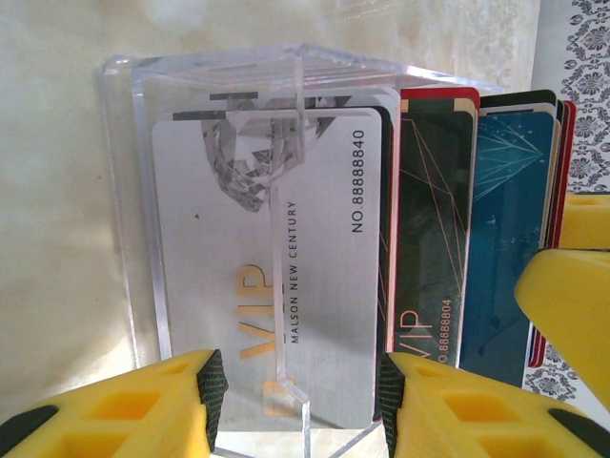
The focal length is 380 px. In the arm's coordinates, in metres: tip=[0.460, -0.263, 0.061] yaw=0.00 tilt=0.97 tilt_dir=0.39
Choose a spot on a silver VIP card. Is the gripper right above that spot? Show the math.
Silver VIP card: at (324, 239)
Going straight down, the gripper lands at: (263, 354)
Error right in the picture ≈ 0.007 m
Error up in the picture ≈ 0.033 m
Picture right, in the arm's axes = (cos(yaw), sin(yaw)) = (cos(0.00), sin(0.00)) = (1.000, 0.000)
Picture up, in the arm's axes = (-sin(yaw), cos(yaw)) = (0.000, 1.000)
Move = error right × picture right + error up × picture up = 0.007 × (1.000, 0.000) + 0.033 × (0.000, 1.000) = (0.007, 0.033) m
New position = tip + move = (0.460, -0.263) + (0.007, 0.033) = (0.467, -0.230) m
Length of the move = √(0.007² + 0.033²) = 0.034 m
Lined up (within 0.02 m)? 0.034 ≥ 0.02, so no
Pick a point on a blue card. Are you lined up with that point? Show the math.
Blue card: at (510, 239)
Going straight down, the gripper lands at: (263, 354)
Error right in the picture ≈ 0.055 m
Error up in the picture ≈ 0.030 m
Picture right, in the arm's axes = (cos(yaw), sin(yaw)) = (cos(0.00), sin(0.00)) = (1.000, 0.000)
Picture up, in the arm's axes = (-sin(yaw), cos(yaw)) = (0.000, 1.000)
Move = error right × picture right + error up × picture up = 0.055 × (1.000, 0.000) + 0.030 × (0.000, 1.000) = (0.055, 0.030) m
New position = tip + move = (0.460, -0.263) + (0.055, 0.030) = (0.515, -0.233) m
Length of the move = √(0.055² + 0.030²) = 0.063 m
Lined up (within 0.02 m)? 0.063 ≥ 0.02, so no
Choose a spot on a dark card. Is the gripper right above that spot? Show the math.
Dark card: at (434, 218)
Going straight down, the gripper lands at: (263, 354)
Error right in the picture ≈ 0.036 m
Error up in the picture ≈ 0.037 m
Picture right, in the arm's axes = (cos(yaw), sin(yaw)) = (cos(0.00), sin(0.00)) = (1.000, 0.000)
Picture up, in the arm's axes = (-sin(yaw), cos(yaw)) = (0.000, 1.000)
Move = error right × picture right + error up × picture up = 0.036 × (1.000, 0.000) + 0.037 × (0.000, 1.000) = (0.036, 0.037) m
New position = tip + move = (0.460, -0.263) + (0.036, 0.037) = (0.496, -0.226) m
Length of the move = √(0.036² + 0.037²) = 0.052 m
Lined up (within 0.02 m)? 0.052 ≥ 0.02, so no
